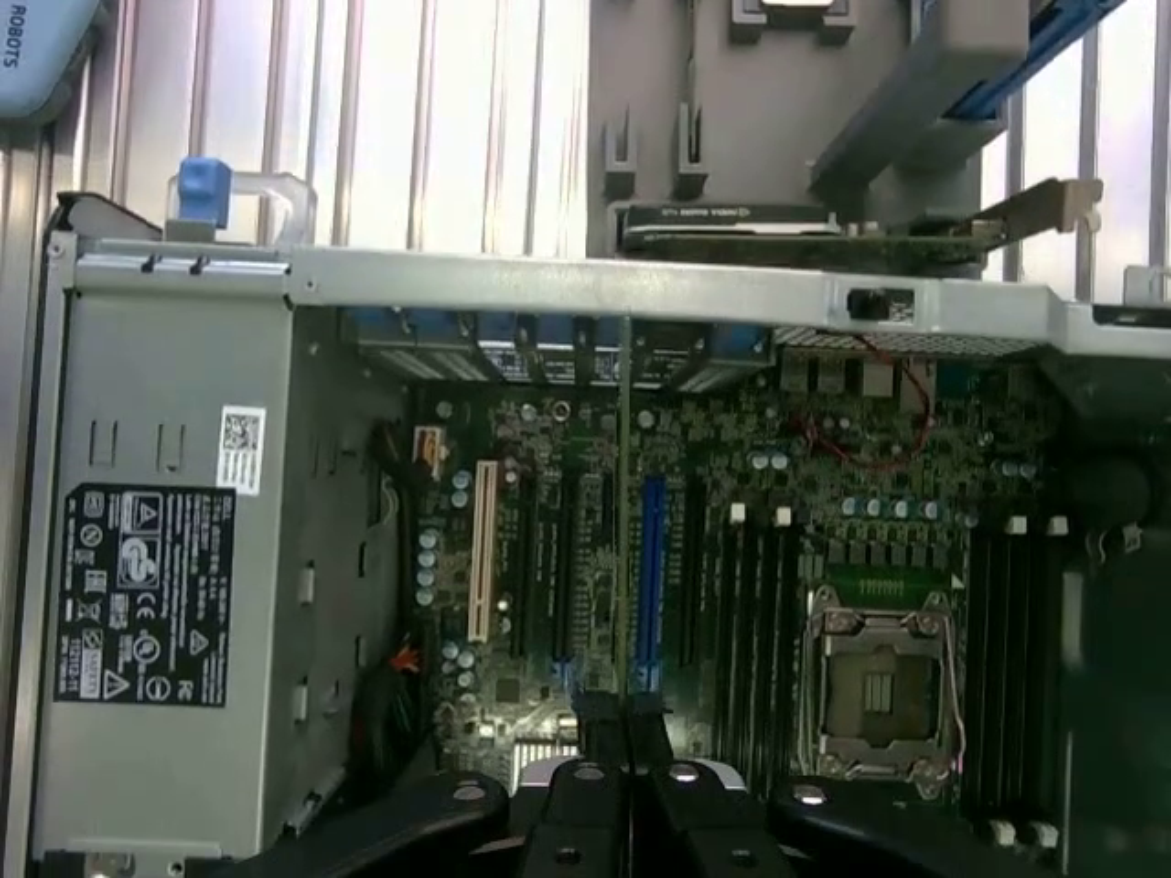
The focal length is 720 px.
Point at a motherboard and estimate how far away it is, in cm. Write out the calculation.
Location: (745, 553)
Endpoints: (414, 576), (998, 576)
Apparent span = 998 - 414 = 584 px
Actual span ≈ 28.8 cm
Depth = focal length × actual span / apparent span = 720 × 28.8 / 584 = 35.5 cm
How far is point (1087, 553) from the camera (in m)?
0.344
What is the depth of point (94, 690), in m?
0.208
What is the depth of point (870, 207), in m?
0.375
